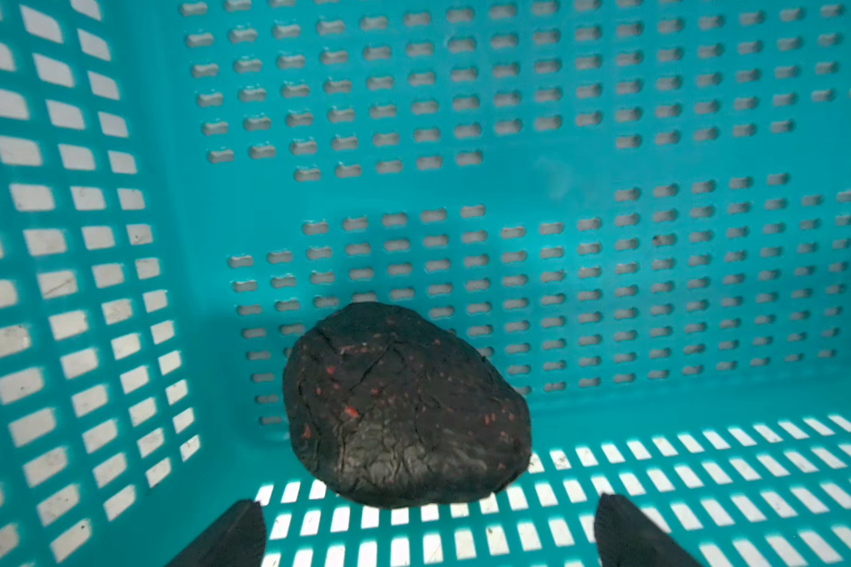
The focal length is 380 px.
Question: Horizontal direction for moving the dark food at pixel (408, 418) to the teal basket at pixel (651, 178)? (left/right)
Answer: right

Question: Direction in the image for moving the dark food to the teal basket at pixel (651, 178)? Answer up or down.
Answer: up

